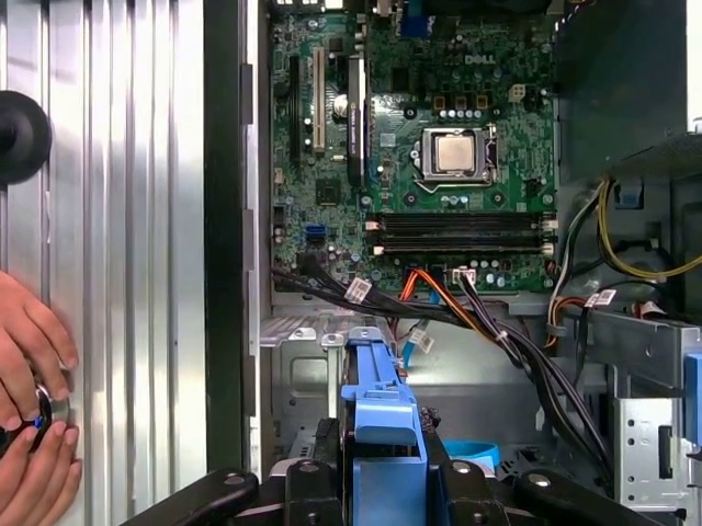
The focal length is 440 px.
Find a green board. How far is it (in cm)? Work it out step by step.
Position in the image: (464, 60)
Edges: (274, 150), (553, 156)
Apparent size = √((553 - 274)² + (156 - 150)²) = 279 px
Physical size ≈ 24.3 cm
Depth = focal length · physical size / apparent size = 440 · 24.3 / 279 = 38.3 cm
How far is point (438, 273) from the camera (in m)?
0.36
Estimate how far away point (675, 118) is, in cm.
24.2
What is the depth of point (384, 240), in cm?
36.2
